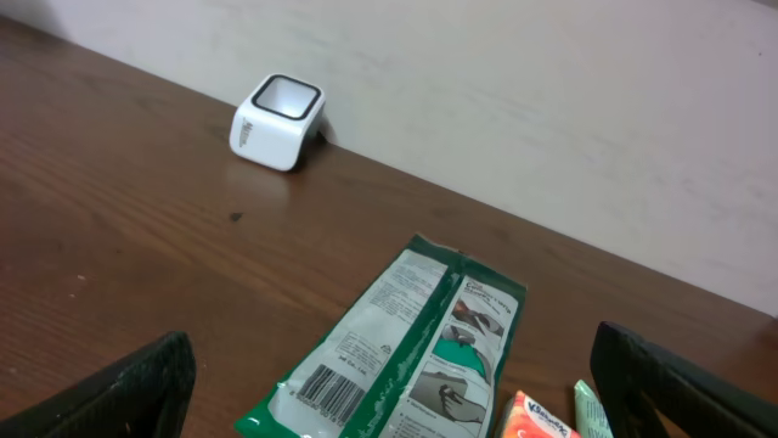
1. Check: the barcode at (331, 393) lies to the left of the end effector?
yes
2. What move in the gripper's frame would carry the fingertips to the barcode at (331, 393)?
left 3.6 cm; down 13.7 cm; forward 11.1 cm
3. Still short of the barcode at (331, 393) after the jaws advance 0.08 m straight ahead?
yes
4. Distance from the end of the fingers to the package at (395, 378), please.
19.8 cm
